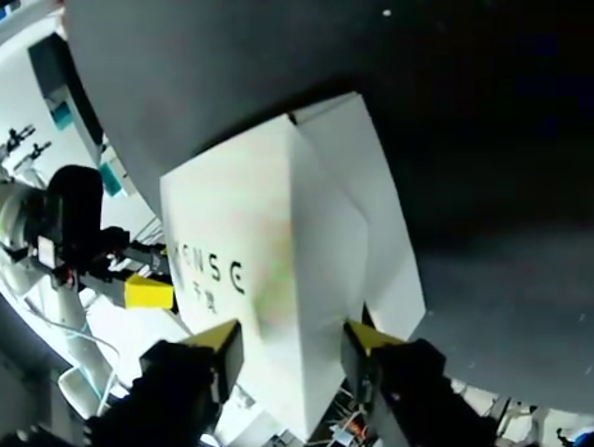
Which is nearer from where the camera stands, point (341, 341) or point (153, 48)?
point (341, 341)

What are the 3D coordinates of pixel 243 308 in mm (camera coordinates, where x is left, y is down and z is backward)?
(26, 42, -125)

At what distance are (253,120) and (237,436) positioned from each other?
502.4 centimetres

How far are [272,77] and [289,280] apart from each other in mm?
98

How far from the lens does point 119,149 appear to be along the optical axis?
1.746 ft

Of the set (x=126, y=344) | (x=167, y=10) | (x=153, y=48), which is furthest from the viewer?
(x=126, y=344)

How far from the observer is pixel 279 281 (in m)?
0.098

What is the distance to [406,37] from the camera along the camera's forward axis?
0.070 metres

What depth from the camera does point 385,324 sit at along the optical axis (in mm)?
129

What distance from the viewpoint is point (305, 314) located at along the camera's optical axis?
0.095 metres

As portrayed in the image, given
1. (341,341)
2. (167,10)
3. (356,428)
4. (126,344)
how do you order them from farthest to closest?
(126,344)
(356,428)
(167,10)
(341,341)

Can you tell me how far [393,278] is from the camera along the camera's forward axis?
0.412ft

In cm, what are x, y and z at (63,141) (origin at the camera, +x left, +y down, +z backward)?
(244.6, -85.1, -192.6)

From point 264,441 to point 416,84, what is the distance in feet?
17.709

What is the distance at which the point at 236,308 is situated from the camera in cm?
13.1

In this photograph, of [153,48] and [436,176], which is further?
[153,48]

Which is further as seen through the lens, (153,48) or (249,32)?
(153,48)

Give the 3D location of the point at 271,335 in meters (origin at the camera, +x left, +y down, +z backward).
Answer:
(0.011, 0.049, -0.110)

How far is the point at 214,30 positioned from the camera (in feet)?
0.393

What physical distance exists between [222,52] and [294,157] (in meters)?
0.099

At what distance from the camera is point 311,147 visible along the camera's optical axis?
8.5cm

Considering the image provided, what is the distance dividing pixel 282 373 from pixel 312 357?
21 millimetres

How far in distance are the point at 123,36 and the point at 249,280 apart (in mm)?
284
